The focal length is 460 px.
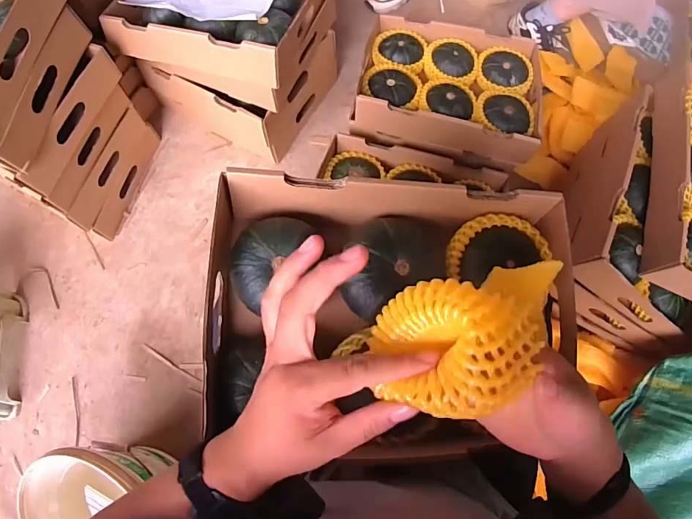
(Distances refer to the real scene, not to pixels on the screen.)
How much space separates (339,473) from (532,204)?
0.33 meters

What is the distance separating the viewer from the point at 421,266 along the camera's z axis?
442 millimetres

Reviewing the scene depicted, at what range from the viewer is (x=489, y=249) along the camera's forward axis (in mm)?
448

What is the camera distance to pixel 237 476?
25.7 cm

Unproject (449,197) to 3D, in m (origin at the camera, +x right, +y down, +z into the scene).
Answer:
(0.101, -0.059, 0.433)

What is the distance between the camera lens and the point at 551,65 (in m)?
0.84

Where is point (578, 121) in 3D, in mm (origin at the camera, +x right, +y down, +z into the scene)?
(464, -260, 785)

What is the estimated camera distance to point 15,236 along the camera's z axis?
835 mm

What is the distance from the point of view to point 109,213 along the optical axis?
0.81 m

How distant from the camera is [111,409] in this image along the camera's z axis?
2.486ft

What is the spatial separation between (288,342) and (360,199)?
20.7cm

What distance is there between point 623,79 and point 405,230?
2.607 feet

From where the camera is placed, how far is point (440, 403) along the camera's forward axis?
22.0 cm

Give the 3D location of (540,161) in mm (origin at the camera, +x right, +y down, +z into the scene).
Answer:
(399, -191, 856)

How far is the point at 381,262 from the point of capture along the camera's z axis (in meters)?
0.42
